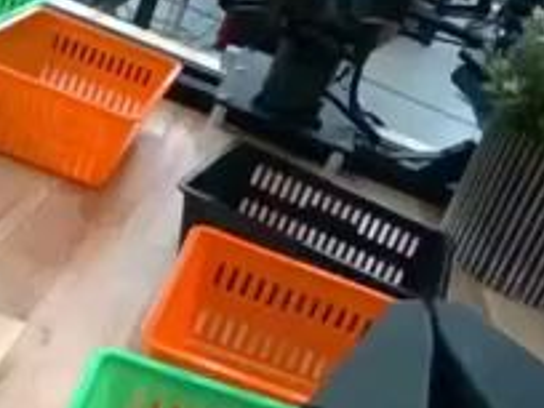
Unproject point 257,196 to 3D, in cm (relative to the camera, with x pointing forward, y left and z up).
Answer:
(56.7, 0.8, 0.6)

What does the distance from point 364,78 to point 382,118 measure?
4.1cm

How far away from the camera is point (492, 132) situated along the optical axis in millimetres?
633

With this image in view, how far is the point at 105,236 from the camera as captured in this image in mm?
506

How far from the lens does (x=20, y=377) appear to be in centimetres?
37.5

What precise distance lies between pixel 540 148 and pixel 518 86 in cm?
4.6

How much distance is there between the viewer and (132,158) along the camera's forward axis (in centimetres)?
61.5

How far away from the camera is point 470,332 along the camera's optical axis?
0.09 meters

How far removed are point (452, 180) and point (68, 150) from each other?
36.1 cm

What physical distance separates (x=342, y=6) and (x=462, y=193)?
17.5 centimetres

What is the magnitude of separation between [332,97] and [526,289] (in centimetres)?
25.3

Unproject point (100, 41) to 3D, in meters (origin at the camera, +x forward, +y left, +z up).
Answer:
(0.674, 0.129, 0.125)

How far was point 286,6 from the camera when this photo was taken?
719 millimetres

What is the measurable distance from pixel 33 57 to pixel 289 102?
214 millimetres

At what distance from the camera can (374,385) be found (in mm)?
79

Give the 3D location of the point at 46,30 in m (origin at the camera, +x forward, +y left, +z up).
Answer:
(0.660, 0.165, 0.129)

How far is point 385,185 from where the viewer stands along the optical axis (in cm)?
75.3

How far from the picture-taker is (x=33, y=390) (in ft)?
1.22
